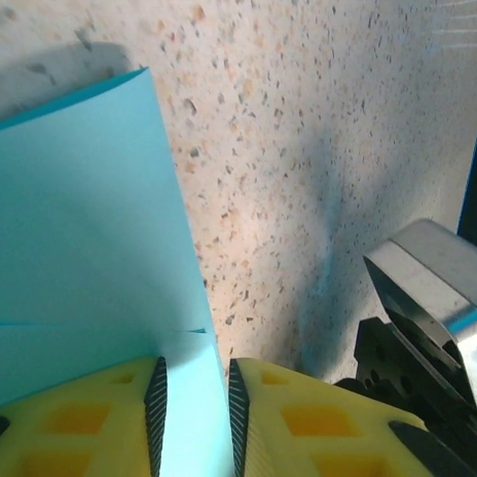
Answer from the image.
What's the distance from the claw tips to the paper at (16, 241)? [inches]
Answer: 2.0 inches.
